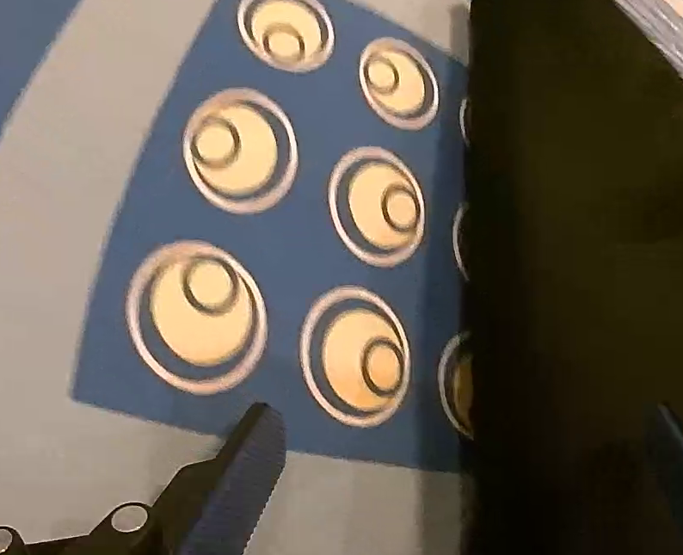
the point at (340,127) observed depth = 6.3 inches.
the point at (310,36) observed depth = 6.5 inches.
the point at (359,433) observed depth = 5.3 inches.
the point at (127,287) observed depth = 4.7 inches.
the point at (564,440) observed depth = 5.0 inches.
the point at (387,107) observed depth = 6.8 inches.
